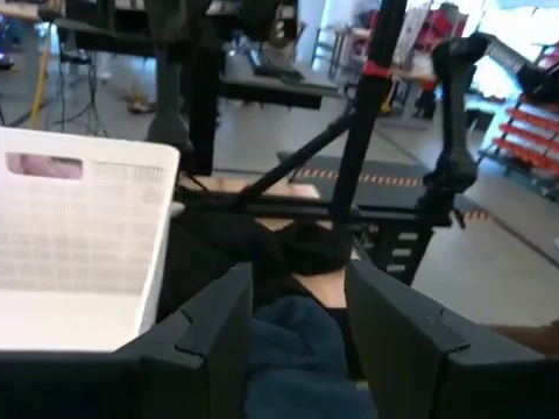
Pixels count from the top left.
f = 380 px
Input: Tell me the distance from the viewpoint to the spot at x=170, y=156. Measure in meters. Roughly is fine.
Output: 0.43 meters.
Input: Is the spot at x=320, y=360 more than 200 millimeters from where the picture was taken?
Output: Yes.
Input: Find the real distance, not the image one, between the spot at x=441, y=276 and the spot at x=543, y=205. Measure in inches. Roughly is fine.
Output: 68 inches.
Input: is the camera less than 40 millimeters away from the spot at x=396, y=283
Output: No.
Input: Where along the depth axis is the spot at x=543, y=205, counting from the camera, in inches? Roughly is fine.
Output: 120 inches.
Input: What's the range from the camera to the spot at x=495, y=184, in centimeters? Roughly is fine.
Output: 329 centimeters.
